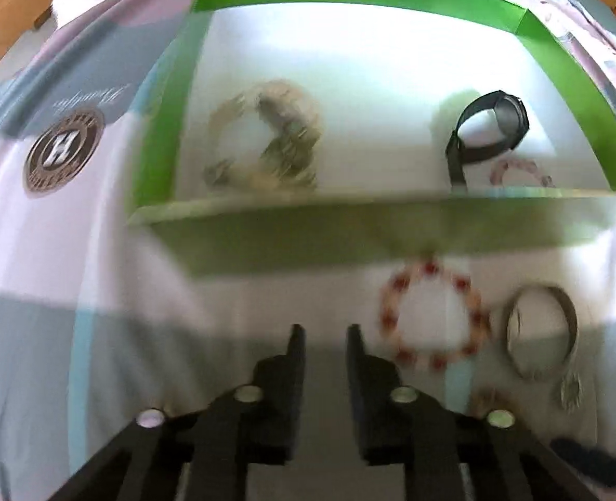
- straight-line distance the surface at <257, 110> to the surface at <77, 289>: 15 cm
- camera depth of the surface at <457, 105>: 21 cm
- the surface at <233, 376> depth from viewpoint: 14 cm
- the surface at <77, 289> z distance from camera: 15 cm
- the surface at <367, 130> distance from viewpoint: 19 cm
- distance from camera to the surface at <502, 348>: 15 cm
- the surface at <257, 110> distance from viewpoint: 17 cm
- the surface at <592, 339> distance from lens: 15 cm
